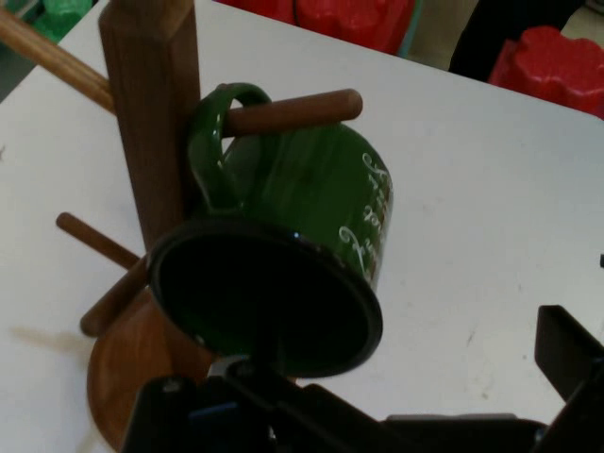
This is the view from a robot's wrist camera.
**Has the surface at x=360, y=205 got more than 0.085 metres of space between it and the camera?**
Yes

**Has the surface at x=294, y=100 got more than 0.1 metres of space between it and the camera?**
Yes

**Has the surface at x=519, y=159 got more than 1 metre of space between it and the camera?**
No

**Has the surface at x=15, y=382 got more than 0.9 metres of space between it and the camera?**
No

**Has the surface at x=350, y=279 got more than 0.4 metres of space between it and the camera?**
No

